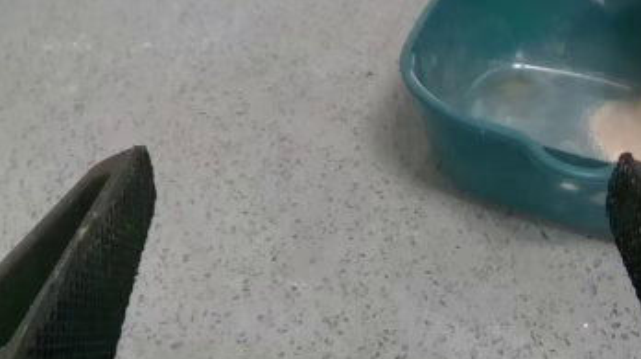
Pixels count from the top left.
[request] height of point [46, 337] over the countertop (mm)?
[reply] 193 millimeters
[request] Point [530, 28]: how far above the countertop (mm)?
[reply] 34 millimeters
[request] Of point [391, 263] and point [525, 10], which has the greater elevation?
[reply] point [525, 10]
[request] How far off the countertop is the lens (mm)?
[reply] 265 millimeters
